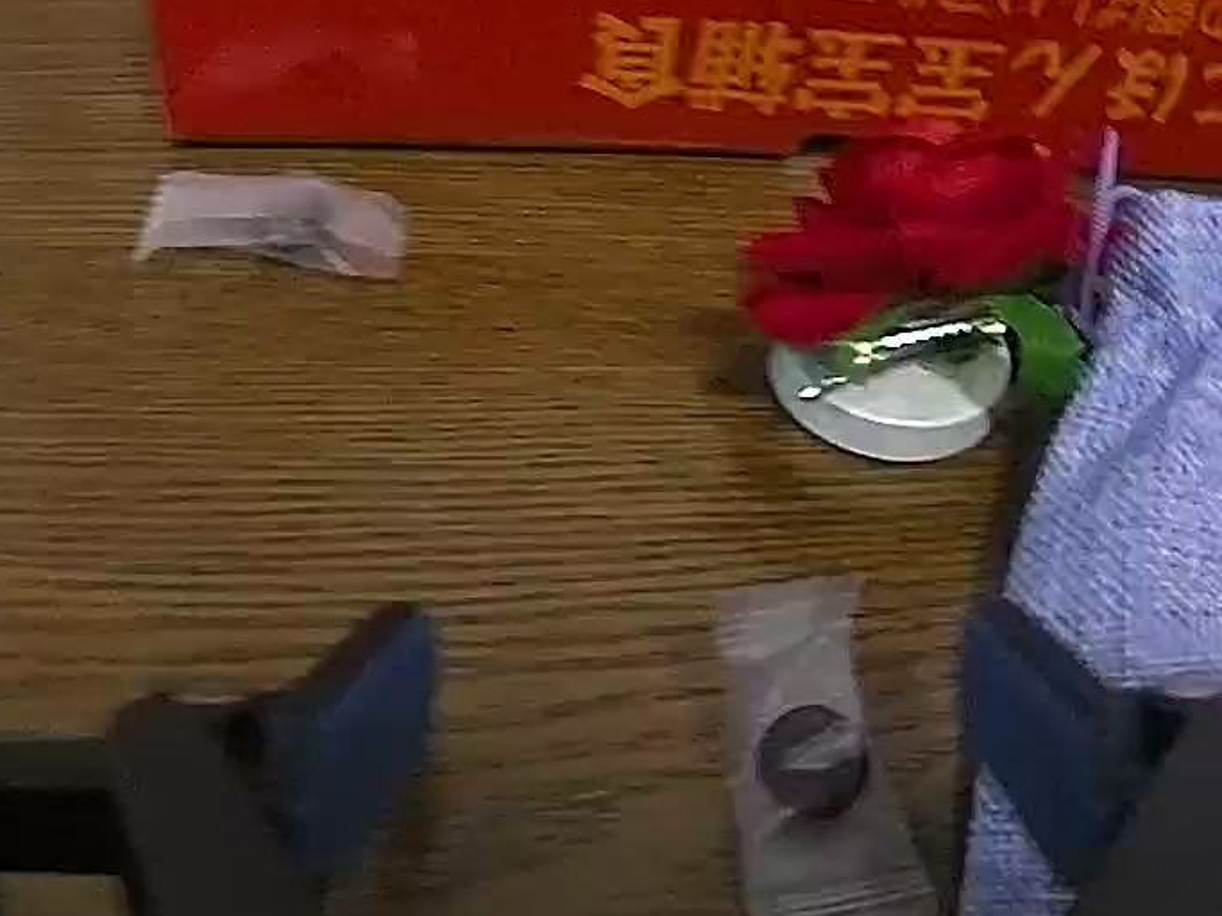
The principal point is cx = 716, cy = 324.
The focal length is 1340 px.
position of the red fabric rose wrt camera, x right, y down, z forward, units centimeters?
(3.2, -1.3, 19.8)

